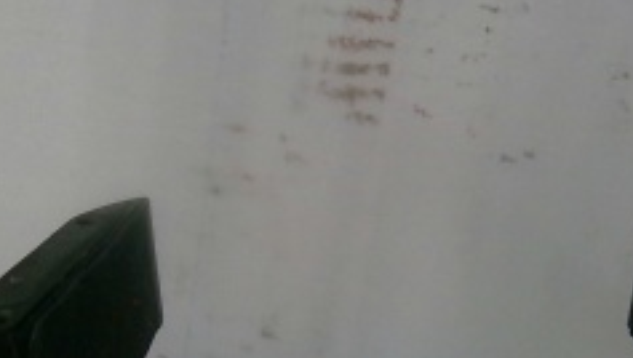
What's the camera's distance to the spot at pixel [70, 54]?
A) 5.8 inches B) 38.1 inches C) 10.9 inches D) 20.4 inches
C)
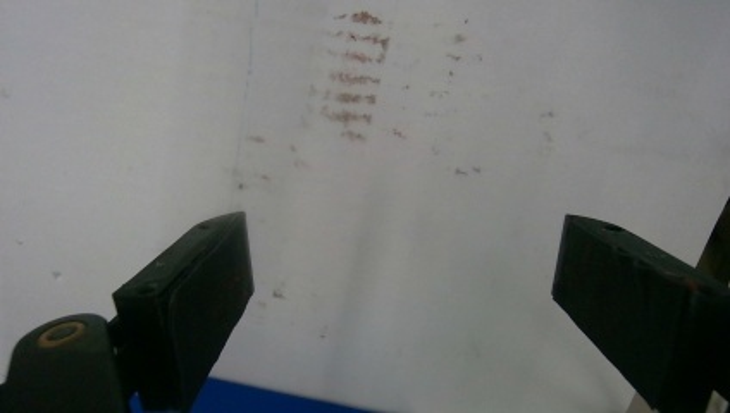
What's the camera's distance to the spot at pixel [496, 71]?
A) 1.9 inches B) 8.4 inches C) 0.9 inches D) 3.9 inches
B)
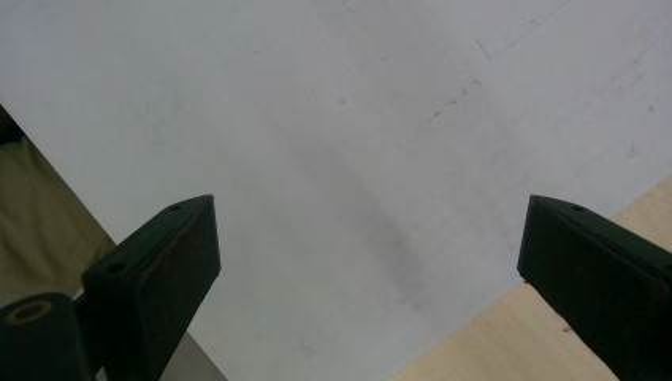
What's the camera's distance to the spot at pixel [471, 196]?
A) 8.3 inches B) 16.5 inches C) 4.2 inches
A)
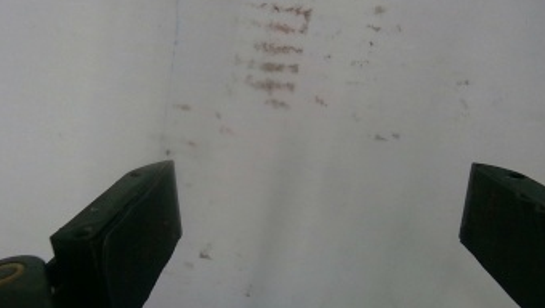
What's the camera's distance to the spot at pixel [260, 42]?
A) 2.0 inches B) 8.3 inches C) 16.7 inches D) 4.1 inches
B)
